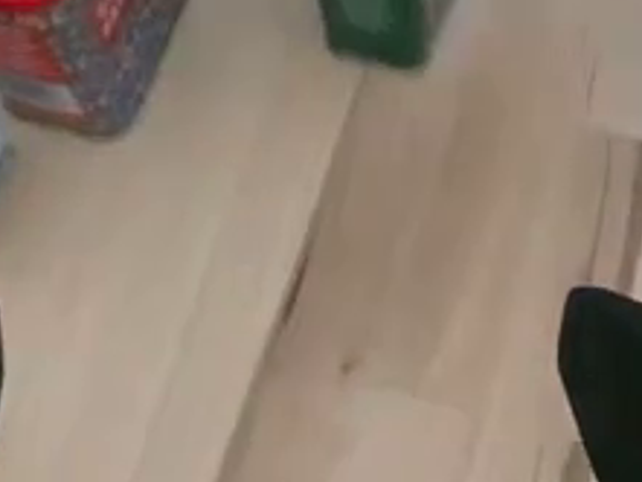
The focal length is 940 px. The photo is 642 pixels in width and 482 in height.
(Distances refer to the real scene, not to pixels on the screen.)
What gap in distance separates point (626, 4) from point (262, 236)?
0.272m

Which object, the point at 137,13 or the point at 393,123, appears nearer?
the point at 137,13

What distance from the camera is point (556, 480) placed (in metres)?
0.392

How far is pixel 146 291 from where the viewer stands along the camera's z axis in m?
0.268

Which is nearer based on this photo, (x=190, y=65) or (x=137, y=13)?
(x=137, y=13)

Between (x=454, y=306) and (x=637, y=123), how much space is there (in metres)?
0.120

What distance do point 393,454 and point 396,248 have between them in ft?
0.291

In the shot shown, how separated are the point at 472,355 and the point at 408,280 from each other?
0.041m

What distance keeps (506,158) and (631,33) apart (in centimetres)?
8.8

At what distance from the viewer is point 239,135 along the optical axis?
28.3 cm

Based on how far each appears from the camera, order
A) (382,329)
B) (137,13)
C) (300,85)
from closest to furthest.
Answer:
(137,13), (300,85), (382,329)

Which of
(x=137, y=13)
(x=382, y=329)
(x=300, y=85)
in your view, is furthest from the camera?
(x=382, y=329)

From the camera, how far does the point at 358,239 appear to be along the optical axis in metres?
0.427

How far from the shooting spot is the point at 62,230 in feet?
0.900

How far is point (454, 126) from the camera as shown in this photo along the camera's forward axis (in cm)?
44.4

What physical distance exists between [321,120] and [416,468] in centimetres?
17.4

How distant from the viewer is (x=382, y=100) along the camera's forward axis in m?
0.448

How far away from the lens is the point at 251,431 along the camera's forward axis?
1.315 feet

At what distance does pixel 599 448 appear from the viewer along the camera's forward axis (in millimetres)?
104

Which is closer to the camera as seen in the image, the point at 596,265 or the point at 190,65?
the point at 190,65

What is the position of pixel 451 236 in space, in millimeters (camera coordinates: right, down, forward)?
(56, -3, 426)

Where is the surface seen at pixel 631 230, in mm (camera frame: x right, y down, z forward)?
(132, -5, 425)

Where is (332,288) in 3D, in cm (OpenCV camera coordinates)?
(0.4, 2.1, 42.0)
